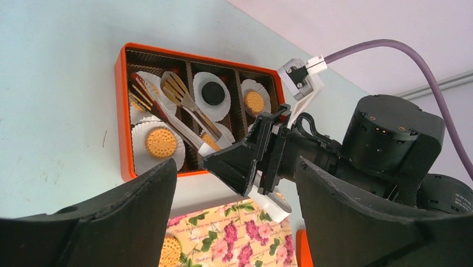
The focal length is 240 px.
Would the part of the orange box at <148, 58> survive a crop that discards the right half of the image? yes
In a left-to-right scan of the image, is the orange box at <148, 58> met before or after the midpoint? before
